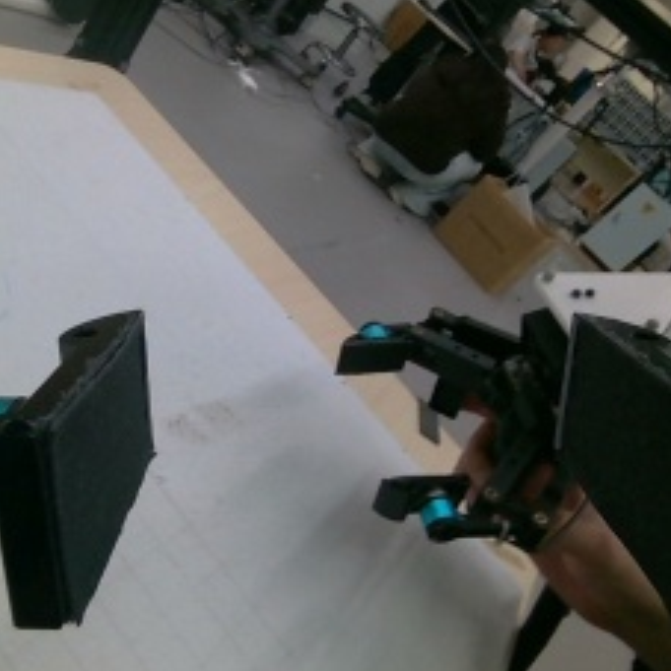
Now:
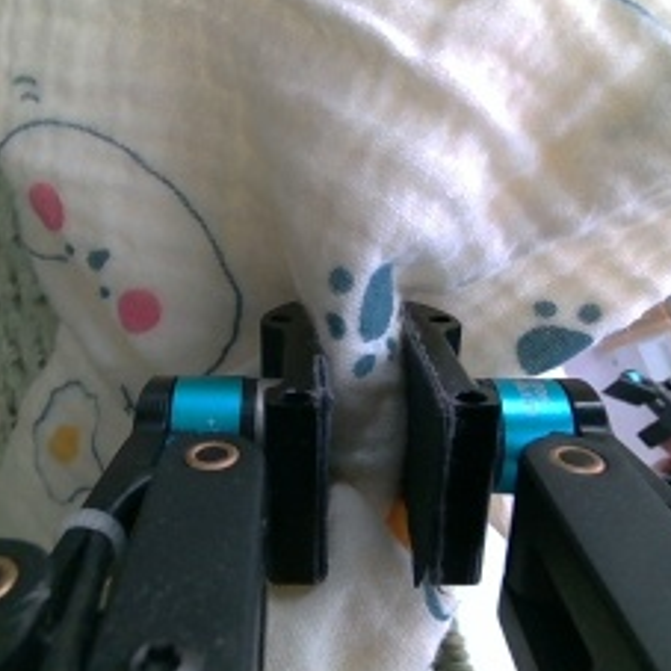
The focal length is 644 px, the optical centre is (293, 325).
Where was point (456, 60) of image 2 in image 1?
out of view
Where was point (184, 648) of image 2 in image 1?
on the gripper
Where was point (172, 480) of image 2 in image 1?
on the gripper
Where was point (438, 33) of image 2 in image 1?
out of view
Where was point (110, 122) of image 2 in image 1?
out of view
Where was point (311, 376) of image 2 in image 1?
on the gripper
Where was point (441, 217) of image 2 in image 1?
out of view
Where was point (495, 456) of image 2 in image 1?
on the gripper
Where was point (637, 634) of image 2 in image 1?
on the gripper
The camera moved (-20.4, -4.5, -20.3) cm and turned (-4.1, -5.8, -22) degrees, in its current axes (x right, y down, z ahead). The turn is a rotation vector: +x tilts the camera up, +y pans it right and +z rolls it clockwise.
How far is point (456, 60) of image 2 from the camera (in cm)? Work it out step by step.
Match in image 1: out of view, so can't triangulate
Estimated depth ≈ 9.4 cm
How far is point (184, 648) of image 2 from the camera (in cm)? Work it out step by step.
Match in image 1: it moves with the camera, so can't triangulate
Estimated depth ≈ 4.7 cm
